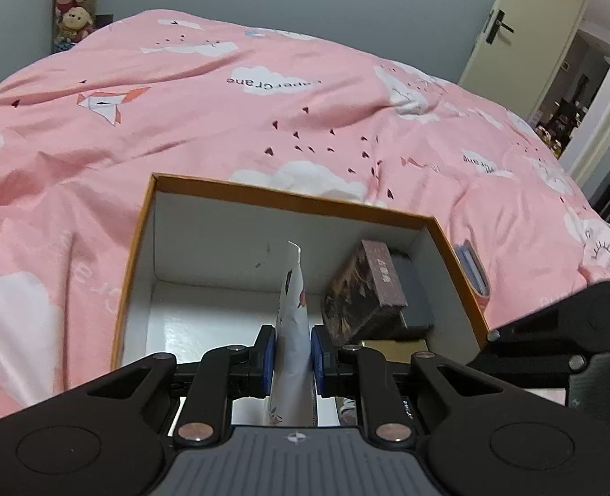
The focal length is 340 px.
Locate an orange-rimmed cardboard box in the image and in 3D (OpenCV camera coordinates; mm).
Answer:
[284, 203], at (-14, -30, 225)

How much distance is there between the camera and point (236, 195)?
0.701 ft

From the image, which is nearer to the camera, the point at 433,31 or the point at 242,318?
the point at 242,318

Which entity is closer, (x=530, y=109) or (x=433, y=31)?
(x=433, y=31)

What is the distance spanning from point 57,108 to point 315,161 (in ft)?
1.18

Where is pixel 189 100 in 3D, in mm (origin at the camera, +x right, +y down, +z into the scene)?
(-170, -220, 449)

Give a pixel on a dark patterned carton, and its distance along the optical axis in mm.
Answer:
(365,295), 240 mm

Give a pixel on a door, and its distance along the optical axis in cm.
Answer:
[519,29], 155.3 cm

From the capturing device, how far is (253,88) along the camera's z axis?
1.818 ft

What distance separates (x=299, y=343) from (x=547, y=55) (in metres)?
2.77

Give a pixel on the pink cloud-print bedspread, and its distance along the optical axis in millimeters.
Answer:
[203, 110], 437 millimeters

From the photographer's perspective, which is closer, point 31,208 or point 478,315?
point 478,315

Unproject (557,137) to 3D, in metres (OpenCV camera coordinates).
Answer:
(3.342, -1.473, 3.355)

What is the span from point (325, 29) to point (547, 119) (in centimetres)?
374.3

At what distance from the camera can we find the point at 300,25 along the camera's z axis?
1.66m

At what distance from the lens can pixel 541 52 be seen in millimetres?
1666

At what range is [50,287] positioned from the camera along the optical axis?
0.18 m

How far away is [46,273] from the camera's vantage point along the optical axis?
18.6 centimetres

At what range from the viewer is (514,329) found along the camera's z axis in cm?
14.5

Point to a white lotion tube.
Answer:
[291, 314]

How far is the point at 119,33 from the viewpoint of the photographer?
0.64 m

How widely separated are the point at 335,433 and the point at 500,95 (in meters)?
2.60
